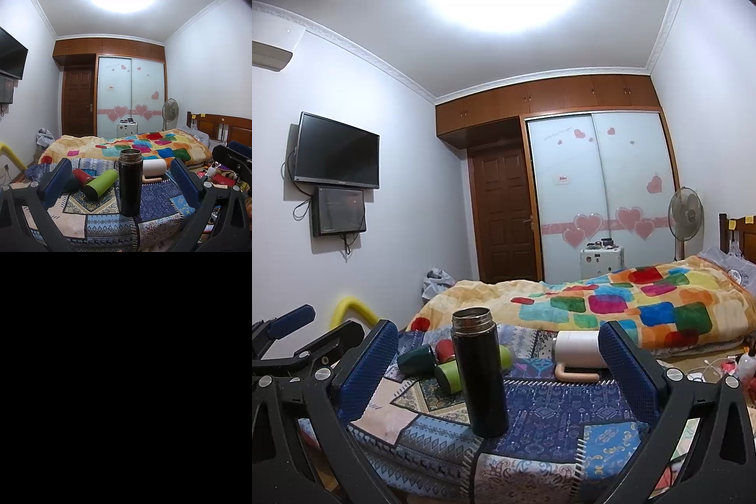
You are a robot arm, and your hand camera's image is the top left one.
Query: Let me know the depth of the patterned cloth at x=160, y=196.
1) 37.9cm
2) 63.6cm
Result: 1
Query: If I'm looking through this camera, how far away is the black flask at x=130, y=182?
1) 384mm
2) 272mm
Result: 2
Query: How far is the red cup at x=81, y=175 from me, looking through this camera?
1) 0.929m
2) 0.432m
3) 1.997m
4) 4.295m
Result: 2
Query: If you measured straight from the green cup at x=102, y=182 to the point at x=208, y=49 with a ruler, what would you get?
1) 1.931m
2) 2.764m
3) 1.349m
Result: 1
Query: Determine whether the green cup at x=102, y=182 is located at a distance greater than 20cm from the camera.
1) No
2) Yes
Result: 2
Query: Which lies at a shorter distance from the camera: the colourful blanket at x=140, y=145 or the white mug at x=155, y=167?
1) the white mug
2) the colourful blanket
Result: 1
